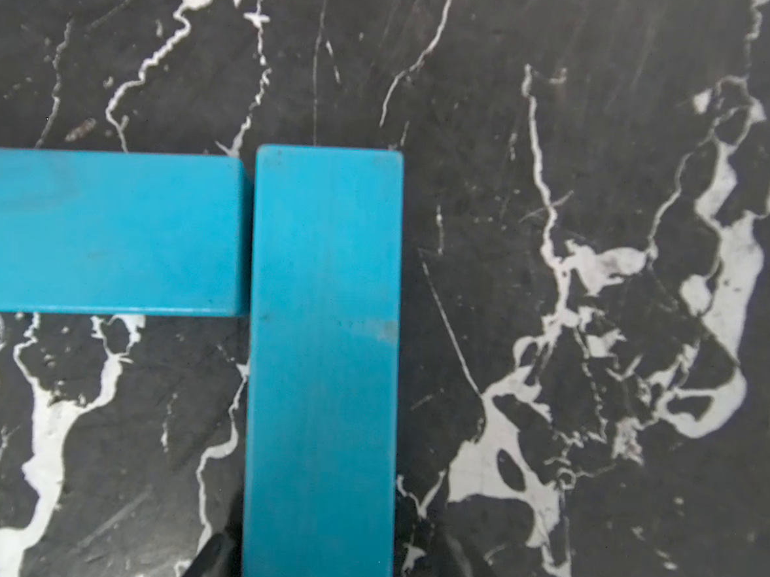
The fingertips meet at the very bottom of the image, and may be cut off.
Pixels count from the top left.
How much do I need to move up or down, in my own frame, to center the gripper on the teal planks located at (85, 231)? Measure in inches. up: 2.4 inches
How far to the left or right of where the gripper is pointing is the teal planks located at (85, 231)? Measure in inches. left: 1.9 inches
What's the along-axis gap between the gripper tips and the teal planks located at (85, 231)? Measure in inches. around 0.6 inches
